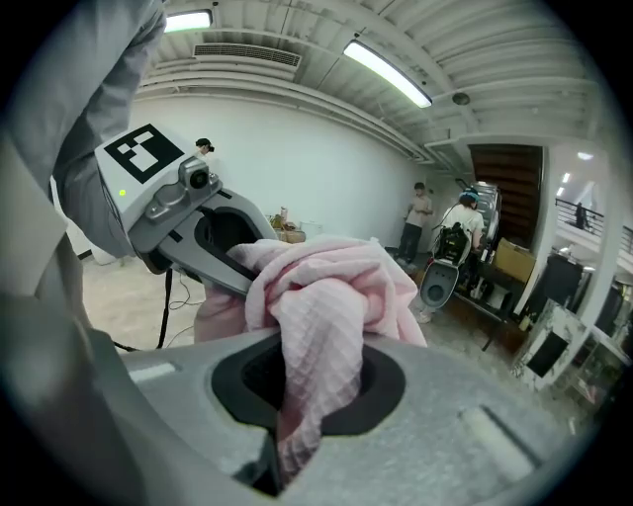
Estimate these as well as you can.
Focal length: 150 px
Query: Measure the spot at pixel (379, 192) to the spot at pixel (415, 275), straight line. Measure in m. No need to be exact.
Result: Approximately 1.7 metres
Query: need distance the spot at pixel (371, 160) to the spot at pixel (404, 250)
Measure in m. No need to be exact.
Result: Approximately 2.0 metres
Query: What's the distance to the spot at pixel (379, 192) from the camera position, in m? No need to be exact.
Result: Approximately 2.7 metres
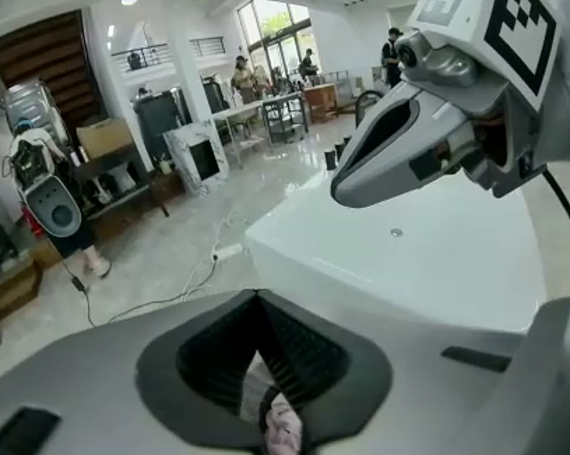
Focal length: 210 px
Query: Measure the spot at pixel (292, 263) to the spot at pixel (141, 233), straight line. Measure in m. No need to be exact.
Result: Approximately 2.0 metres
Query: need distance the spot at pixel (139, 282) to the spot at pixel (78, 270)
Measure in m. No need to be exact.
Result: Approximately 0.9 metres
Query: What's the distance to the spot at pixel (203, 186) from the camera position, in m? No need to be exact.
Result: Approximately 2.3 metres
